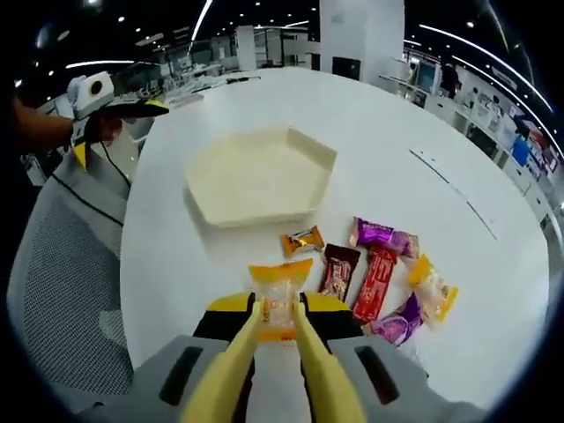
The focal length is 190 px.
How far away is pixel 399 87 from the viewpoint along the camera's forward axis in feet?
6.796

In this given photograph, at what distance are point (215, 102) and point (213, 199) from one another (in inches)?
21.83

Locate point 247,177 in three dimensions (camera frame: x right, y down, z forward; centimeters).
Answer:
(-4.7, -5.2, 26.7)

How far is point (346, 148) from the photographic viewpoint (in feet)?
1.059

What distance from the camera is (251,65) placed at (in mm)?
4757

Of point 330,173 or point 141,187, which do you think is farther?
point 141,187

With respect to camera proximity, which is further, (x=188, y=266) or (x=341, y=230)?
(x=341, y=230)

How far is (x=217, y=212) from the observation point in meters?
0.225

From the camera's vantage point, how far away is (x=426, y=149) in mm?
340

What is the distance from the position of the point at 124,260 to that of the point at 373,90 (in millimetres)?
1150

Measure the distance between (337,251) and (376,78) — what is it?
306.3cm

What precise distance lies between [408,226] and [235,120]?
17.75 inches

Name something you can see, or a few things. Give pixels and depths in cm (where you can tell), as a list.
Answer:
- white table (423,115): 54.6 cm
- orange-edged snack packet (280,295)

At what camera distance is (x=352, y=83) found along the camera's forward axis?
2.718 feet

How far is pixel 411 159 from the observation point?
307mm

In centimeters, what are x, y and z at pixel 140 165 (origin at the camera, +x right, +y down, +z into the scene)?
(-32.9, -11.3, 34.2)

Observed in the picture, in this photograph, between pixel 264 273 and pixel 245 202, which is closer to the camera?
pixel 264 273

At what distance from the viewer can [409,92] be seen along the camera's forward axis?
6.844 ft
